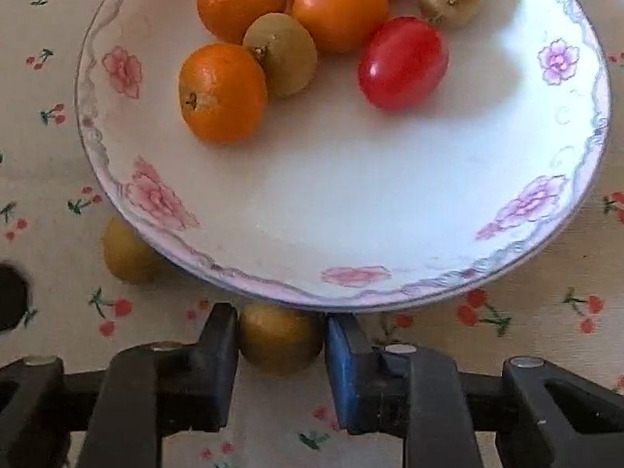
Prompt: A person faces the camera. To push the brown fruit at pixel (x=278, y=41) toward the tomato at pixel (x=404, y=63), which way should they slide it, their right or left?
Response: left

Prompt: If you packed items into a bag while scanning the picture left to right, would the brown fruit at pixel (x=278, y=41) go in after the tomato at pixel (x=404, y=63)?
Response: no

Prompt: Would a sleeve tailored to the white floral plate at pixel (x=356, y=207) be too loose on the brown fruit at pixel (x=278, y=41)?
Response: yes

